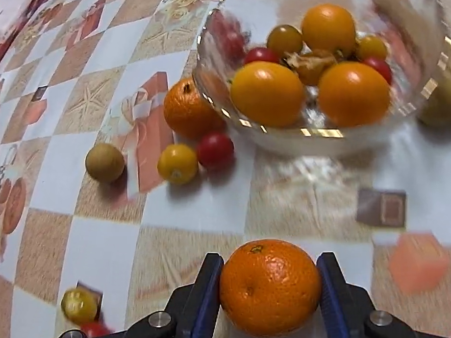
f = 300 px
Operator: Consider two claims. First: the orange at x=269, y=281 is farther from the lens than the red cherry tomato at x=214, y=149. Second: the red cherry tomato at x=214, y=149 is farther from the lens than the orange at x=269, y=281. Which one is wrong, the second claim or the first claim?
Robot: The first claim
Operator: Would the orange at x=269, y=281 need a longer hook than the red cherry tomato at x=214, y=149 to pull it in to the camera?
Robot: No
